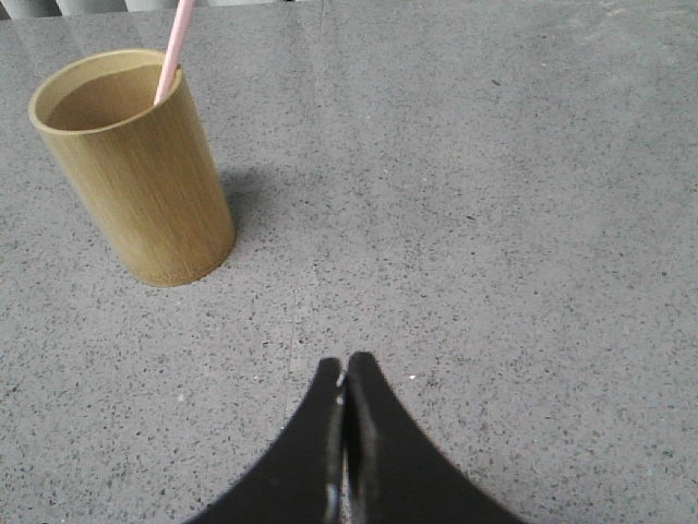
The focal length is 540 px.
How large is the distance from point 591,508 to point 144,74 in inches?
13.04

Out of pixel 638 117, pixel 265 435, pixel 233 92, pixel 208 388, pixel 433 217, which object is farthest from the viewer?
pixel 233 92

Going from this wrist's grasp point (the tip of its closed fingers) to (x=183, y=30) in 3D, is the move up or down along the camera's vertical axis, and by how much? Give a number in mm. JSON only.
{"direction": "up", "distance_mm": 147}

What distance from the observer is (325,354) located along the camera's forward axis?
1.047ft

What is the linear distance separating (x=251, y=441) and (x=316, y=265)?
123 millimetres

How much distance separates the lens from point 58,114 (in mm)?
299

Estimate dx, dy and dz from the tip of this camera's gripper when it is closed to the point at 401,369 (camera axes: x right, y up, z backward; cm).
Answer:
(2.9, -3.7, -19.2)

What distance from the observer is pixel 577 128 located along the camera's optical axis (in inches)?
17.25

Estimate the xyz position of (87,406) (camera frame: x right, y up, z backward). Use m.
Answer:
(-0.147, -0.089, -0.308)

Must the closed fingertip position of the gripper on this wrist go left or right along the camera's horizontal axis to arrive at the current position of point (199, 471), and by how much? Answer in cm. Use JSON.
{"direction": "left", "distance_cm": 7.9}

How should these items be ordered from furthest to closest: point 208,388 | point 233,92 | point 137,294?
point 233,92
point 137,294
point 208,388

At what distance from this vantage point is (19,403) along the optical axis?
31.3cm

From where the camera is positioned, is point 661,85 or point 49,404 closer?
point 49,404

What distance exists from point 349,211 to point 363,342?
0.367 ft

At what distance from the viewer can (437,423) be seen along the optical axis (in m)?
0.29

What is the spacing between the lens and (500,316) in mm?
327

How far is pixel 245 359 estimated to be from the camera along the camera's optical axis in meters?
0.32

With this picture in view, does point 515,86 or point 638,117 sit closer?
point 638,117

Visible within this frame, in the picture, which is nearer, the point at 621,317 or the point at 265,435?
the point at 265,435

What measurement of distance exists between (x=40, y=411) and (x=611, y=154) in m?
0.42

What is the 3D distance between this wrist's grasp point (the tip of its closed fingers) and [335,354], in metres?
0.20

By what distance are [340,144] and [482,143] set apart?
4.54 inches

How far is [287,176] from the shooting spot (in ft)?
1.40

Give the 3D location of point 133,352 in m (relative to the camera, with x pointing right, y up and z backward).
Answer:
(-0.129, -0.063, -0.330)

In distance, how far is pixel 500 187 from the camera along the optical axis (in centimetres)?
40.0

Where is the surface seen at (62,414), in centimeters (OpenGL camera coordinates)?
(-16.0, -9.3, -30.6)

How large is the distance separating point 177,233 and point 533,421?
228 mm
